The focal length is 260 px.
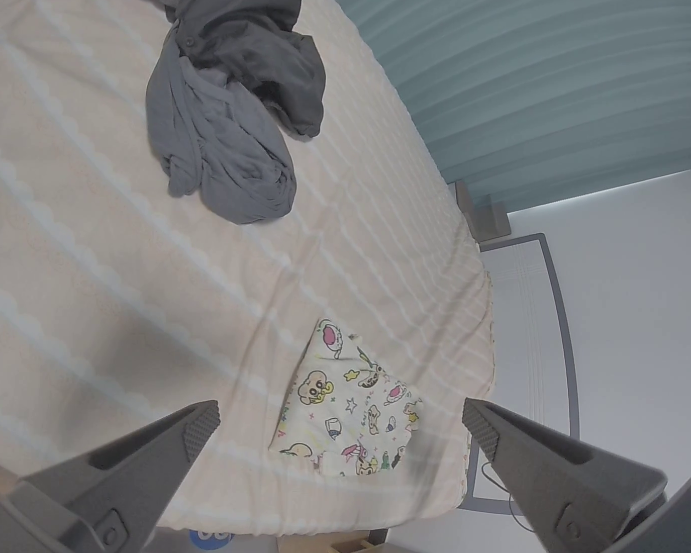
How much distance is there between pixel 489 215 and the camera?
167.2cm

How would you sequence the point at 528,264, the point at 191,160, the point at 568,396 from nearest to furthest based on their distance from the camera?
the point at 191,160, the point at 568,396, the point at 528,264

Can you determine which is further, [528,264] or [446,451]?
[528,264]

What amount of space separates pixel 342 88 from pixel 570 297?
4.603 feet

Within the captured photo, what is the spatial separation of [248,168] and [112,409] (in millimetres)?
279

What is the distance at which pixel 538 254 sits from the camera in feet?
4.383

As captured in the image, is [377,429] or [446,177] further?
[446,177]

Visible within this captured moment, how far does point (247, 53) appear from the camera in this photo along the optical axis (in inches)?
10.20

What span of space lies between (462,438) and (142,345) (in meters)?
0.996

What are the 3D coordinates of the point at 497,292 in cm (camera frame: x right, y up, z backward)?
(86.6, -9.0, -135.9)

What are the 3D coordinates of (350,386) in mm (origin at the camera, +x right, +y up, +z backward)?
(7, -157, -356)

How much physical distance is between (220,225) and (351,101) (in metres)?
0.562

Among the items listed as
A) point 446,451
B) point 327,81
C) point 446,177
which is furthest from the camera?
point 446,177

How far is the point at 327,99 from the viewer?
1.758ft

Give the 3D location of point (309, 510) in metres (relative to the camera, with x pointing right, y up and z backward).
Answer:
(-0.050, -0.340, -0.299)

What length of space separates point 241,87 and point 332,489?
60.3 cm

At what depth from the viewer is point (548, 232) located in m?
1.396

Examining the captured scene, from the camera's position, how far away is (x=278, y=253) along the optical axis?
0.349 metres

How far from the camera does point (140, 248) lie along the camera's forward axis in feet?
0.692

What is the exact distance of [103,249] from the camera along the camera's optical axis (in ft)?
0.596

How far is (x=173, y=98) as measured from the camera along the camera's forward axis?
21.5cm

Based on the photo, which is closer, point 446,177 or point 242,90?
point 242,90

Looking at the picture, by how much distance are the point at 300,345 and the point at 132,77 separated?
16.08 inches
